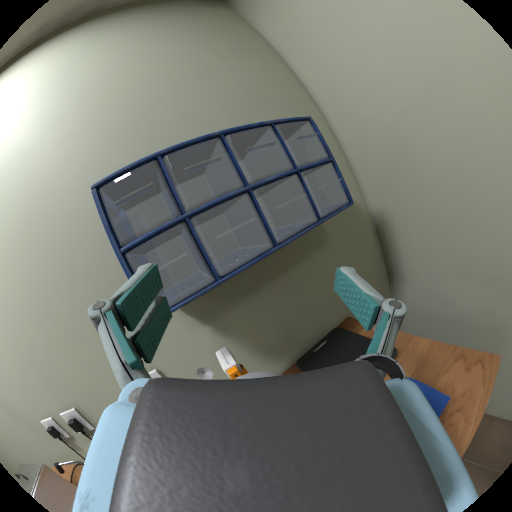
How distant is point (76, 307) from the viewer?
0.287m

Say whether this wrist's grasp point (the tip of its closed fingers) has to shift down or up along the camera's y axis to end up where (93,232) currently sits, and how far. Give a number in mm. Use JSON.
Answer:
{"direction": "up", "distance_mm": 68}

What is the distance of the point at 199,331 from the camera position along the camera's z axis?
15.53 inches

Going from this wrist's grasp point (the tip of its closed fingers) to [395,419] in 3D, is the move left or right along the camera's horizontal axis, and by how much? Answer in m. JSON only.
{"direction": "right", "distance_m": 0.018}

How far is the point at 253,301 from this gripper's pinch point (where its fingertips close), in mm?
322

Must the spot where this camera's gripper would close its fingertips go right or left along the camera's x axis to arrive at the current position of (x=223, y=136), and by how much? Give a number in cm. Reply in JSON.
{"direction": "left", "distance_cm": 4.4}

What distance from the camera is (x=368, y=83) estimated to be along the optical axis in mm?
345

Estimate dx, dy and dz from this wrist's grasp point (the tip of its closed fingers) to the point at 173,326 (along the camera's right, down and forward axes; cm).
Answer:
(-16.9, 12.7, 24.2)

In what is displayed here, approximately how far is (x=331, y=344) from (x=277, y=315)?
6.84 inches

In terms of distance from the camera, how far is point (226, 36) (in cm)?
39.6

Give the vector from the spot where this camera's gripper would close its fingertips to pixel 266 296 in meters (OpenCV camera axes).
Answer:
(0.028, 0.074, 0.324)

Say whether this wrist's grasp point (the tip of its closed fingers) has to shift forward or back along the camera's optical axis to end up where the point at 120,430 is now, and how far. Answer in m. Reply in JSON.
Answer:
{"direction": "back", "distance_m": 0.108}

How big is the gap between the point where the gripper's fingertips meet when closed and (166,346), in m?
0.347

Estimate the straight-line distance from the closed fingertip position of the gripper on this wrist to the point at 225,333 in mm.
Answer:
330

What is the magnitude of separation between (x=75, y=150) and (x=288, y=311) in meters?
0.657

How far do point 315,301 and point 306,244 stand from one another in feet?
0.515

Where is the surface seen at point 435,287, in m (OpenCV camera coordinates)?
(0.614, 0.108, 0.476)

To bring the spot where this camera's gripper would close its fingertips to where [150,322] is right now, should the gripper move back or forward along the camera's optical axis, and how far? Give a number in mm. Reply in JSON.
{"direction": "back", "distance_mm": 29}

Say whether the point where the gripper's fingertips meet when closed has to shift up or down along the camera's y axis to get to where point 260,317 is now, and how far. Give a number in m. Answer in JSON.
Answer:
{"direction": "down", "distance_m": 0.124}

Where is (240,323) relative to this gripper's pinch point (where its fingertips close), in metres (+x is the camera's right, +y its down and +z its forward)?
(-0.031, 0.132, 0.300)
